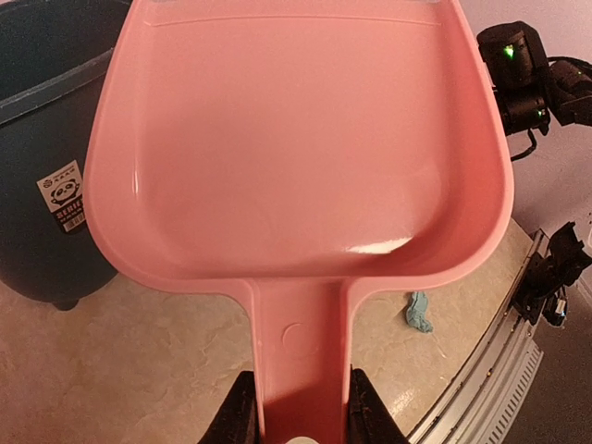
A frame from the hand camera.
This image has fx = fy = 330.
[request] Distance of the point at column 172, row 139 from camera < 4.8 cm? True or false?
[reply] false
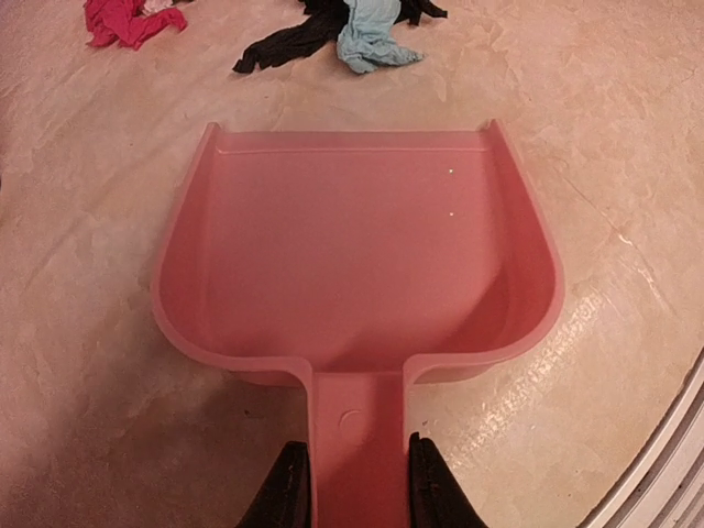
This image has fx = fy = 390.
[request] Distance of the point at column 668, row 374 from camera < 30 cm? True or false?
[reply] true
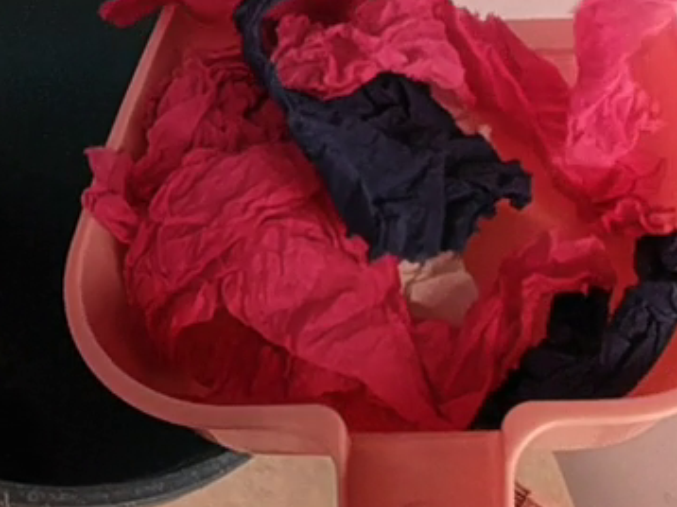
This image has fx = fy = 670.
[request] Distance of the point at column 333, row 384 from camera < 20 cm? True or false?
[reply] true
